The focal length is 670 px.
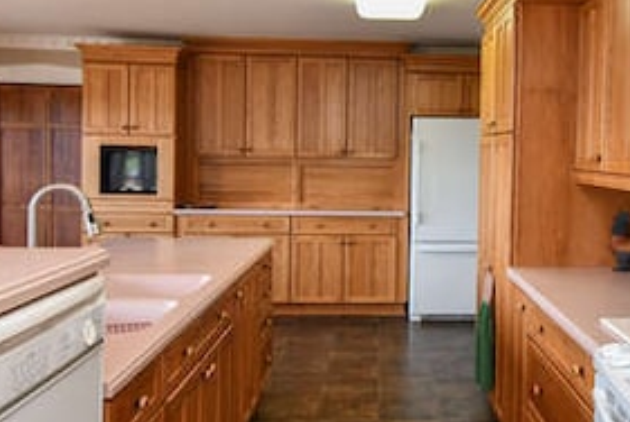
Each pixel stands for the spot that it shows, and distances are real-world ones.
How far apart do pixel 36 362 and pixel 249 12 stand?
397 cm

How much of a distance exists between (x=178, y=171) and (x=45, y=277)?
478cm

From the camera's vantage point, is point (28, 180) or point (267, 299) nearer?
point (267, 299)

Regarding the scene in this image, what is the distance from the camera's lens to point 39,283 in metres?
1.45

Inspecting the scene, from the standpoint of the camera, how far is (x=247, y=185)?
6.64 m

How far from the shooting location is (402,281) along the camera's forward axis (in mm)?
5990

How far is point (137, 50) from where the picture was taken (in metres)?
5.97

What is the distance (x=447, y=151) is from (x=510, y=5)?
2411 millimetres

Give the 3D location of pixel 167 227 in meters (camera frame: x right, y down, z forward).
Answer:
(-1.21, 0.12, 6.15)

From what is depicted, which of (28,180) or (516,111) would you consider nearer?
(516,111)

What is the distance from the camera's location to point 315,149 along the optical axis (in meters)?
6.29

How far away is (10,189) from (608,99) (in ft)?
19.3

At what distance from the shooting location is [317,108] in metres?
6.23

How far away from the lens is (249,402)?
3593 mm

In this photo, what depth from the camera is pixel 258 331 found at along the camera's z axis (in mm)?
3885

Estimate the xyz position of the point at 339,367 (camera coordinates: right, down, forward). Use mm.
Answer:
(200, 1047, 4724)

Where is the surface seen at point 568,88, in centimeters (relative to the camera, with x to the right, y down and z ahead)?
(117, -56, 291)

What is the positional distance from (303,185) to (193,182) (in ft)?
3.27

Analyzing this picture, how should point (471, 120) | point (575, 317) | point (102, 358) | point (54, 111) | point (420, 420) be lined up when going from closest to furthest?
point (102, 358) → point (575, 317) → point (420, 420) → point (471, 120) → point (54, 111)

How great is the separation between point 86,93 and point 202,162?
1152 mm

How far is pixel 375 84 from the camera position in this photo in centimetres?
612

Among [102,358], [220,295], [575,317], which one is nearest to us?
[102,358]
